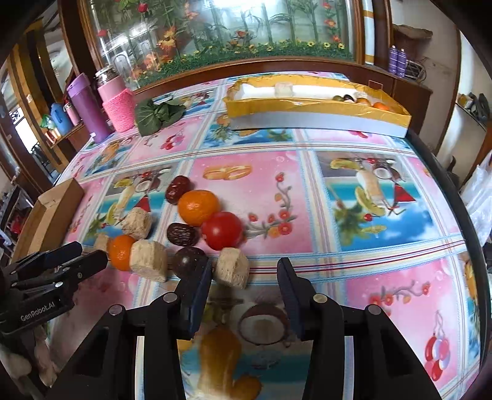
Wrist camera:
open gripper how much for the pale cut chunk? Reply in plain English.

2.3 cm, roughly.

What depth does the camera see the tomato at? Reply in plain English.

It's 13.2 cm away.

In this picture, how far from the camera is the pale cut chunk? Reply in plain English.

It's 11.7 cm away.

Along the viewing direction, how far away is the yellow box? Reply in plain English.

20.4 cm.

